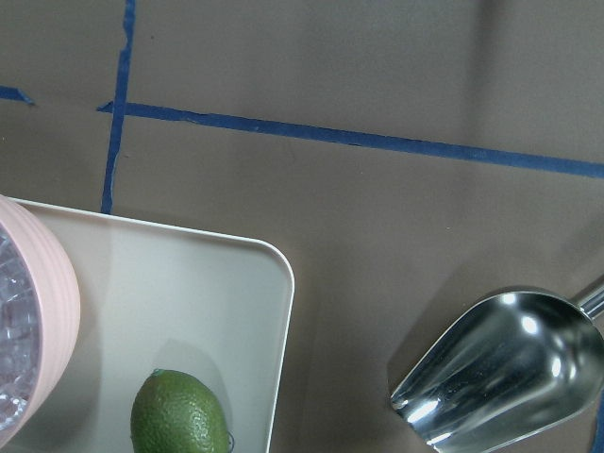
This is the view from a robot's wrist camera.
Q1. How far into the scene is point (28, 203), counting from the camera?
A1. 36 centimetres.

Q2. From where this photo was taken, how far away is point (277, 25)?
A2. 33 centimetres.

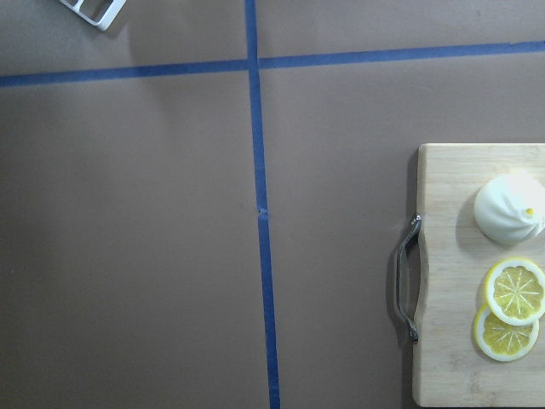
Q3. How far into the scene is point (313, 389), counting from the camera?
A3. 38 centimetres.

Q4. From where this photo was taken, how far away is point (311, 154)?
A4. 36 centimetres.

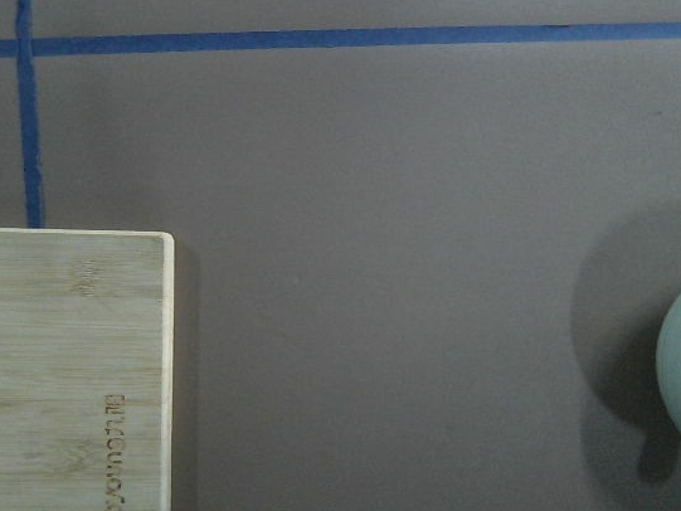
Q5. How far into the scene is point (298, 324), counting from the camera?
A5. 33 centimetres.

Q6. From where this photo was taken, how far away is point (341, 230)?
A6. 34 centimetres.

